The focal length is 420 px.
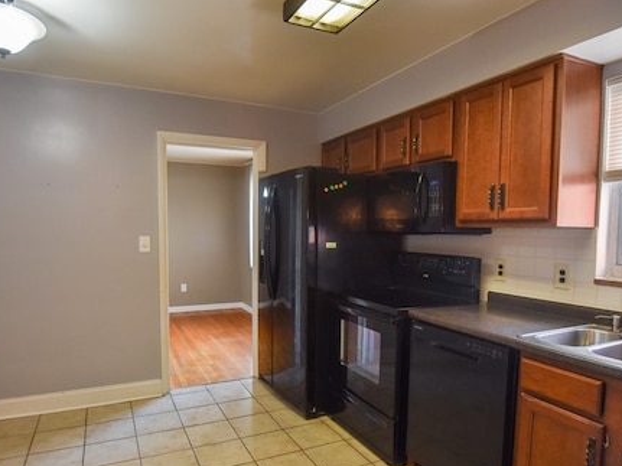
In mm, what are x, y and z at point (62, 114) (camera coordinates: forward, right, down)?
(3026, -1754, -828)

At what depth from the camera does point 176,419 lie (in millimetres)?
2857

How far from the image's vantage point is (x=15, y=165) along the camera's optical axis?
2.90 meters

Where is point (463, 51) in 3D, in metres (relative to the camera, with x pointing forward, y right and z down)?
(2.38, 0.83, -0.98)

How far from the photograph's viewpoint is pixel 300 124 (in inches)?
153

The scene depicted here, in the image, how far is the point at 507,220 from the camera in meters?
2.16

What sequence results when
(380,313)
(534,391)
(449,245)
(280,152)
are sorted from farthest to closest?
1. (280,152)
2. (449,245)
3. (380,313)
4. (534,391)

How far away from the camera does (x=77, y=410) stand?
298 cm

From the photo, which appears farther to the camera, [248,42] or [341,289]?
[341,289]

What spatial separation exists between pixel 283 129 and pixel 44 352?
257 centimetres

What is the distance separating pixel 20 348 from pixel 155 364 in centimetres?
91

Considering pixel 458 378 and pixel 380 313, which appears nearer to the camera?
pixel 458 378

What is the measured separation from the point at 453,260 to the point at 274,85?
5.84 feet

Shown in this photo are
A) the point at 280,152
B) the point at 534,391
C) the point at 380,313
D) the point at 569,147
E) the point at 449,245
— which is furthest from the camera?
the point at 280,152

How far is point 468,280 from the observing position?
262cm

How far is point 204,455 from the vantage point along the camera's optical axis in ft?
7.84

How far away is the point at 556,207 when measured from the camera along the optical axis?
1.94m

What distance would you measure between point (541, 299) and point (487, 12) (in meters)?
1.47

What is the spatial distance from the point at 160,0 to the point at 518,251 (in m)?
2.24

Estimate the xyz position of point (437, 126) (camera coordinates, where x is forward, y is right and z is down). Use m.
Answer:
(2.57, 0.76, -0.63)

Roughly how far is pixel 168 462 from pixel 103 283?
1435mm

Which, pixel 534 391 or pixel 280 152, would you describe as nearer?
pixel 534 391

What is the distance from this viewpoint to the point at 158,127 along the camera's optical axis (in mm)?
3313
